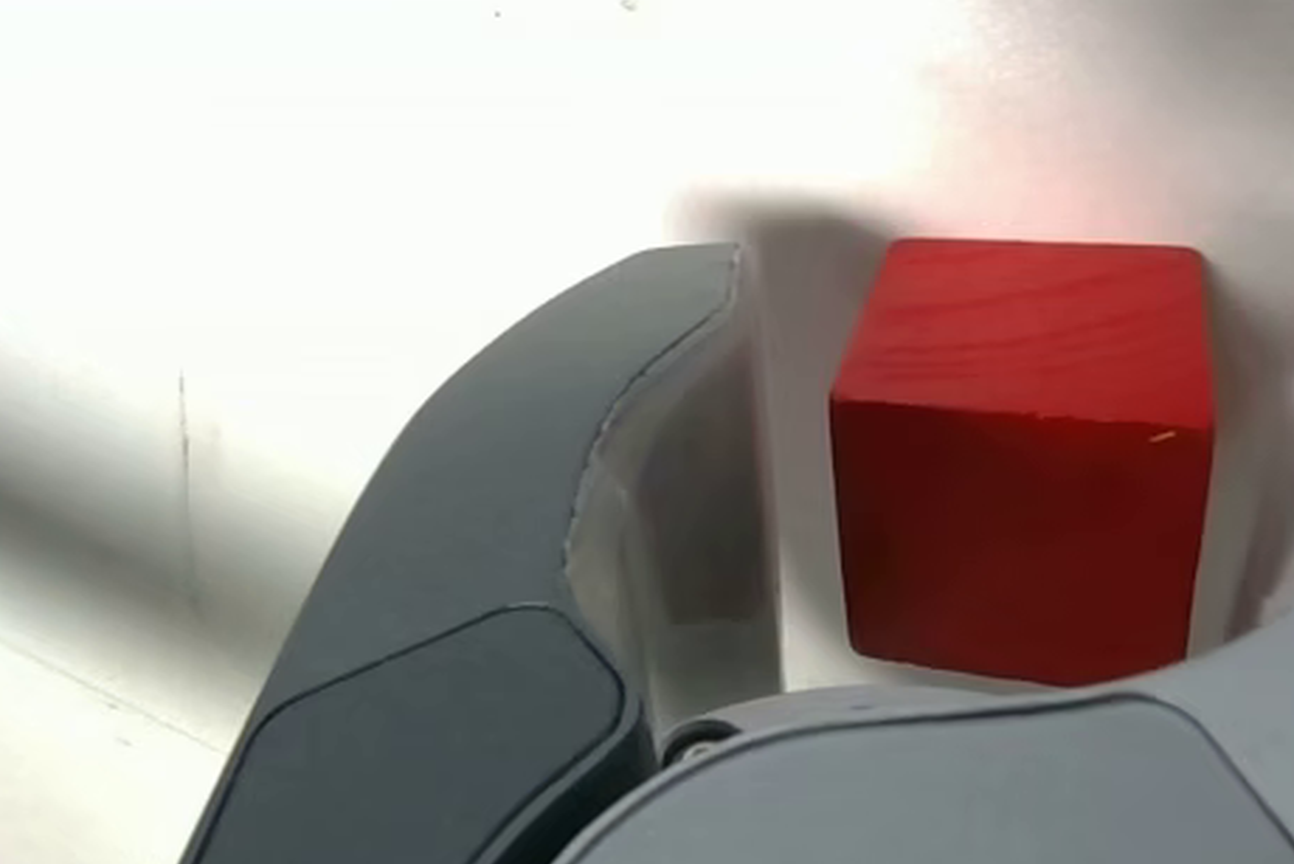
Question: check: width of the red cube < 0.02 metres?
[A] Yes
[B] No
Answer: [B]

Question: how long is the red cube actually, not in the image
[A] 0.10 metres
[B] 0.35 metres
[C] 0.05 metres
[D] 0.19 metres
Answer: [C]

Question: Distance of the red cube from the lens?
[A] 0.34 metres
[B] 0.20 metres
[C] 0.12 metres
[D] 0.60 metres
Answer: [C]

